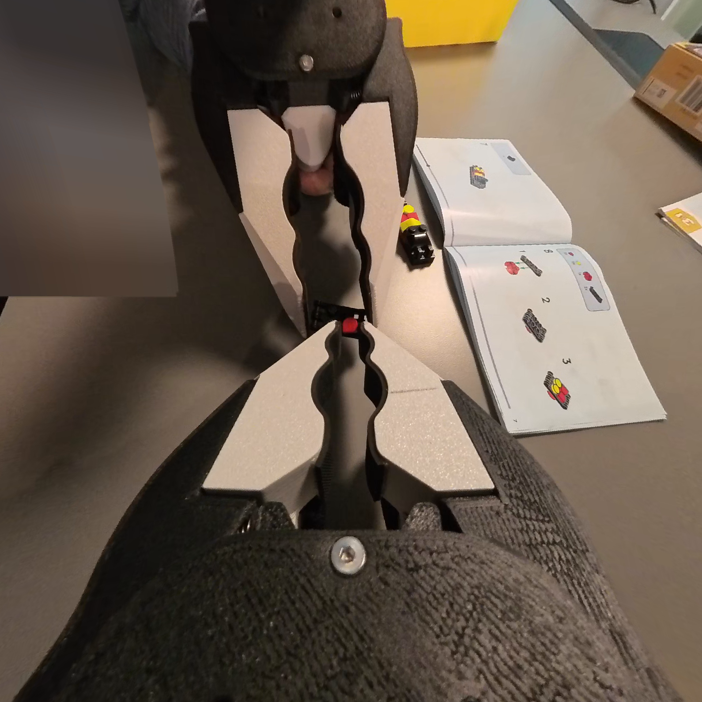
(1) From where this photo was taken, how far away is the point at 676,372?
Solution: about 18.8 cm
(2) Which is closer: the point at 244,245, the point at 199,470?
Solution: the point at 199,470
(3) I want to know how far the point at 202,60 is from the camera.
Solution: about 12.1 cm
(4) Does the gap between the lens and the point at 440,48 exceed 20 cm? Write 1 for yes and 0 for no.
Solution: 1
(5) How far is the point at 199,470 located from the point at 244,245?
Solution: about 17.0 cm
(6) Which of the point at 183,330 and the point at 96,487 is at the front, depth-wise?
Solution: the point at 96,487
